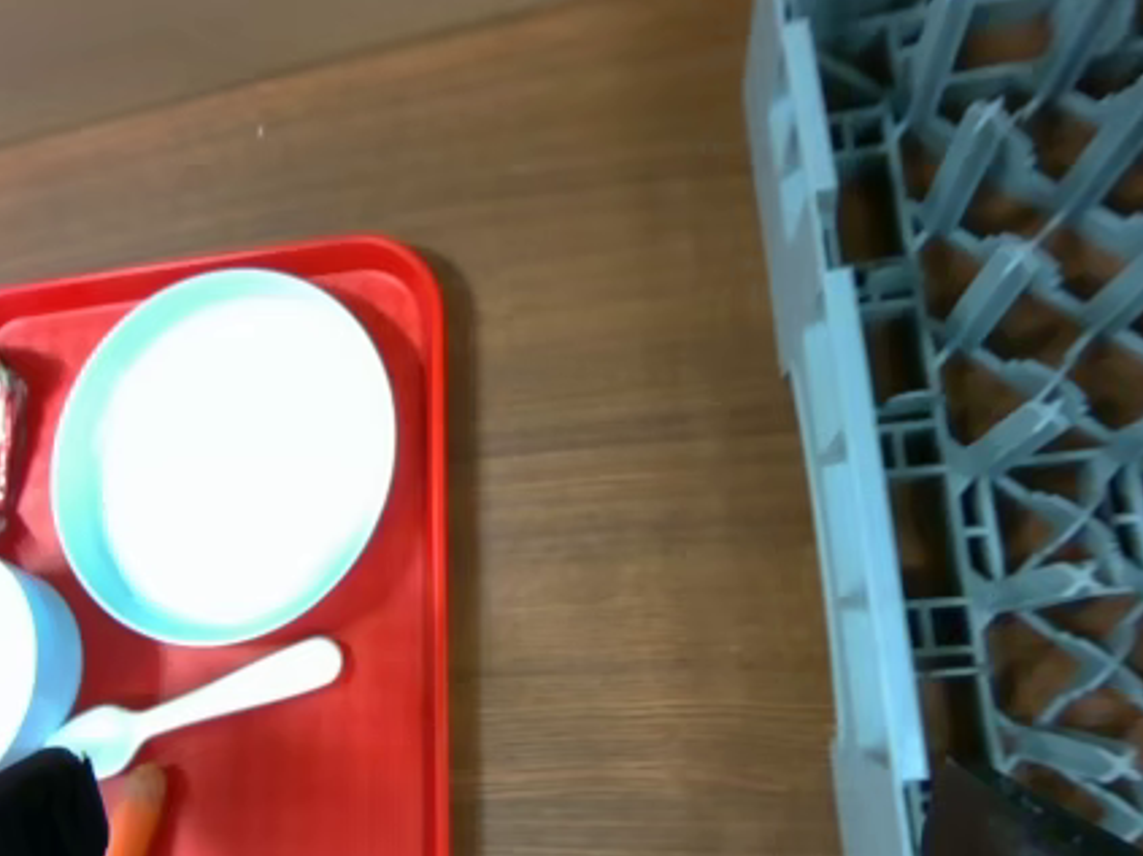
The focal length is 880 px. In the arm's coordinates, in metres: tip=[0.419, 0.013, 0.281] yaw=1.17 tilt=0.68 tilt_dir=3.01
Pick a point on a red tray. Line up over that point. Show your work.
Red tray: at (301, 851)
Where the gripper would land: (652, 705)
Offset right in the picture: about -0.158 m
Offset up in the picture: about -0.067 m
Picture right, in the arm's axes = (cos(yaw), sin(yaw)) = (cos(1.17), sin(1.17)) = (0.390, 0.921)
Picture up, in the arm's axes = (-sin(yaw), cos(yaw)) = (-0.921, 0.390)
Move = offset right * picture right + offset up * picture up = -0.158 * (0.390, 0.921) + (-0.067) * (-0.921, 0.390) = (0.000, -0.172) m
Target = tip + move = (0.419, 0.013) + (0.000, -0.172) = (0.419, -0.159) m
Length of the move = sqrt(0.000^2 + (-0.172)^2) = 0.172 m
Lined up already (within 0.02 m)? 0.172 >= 0.02, so no
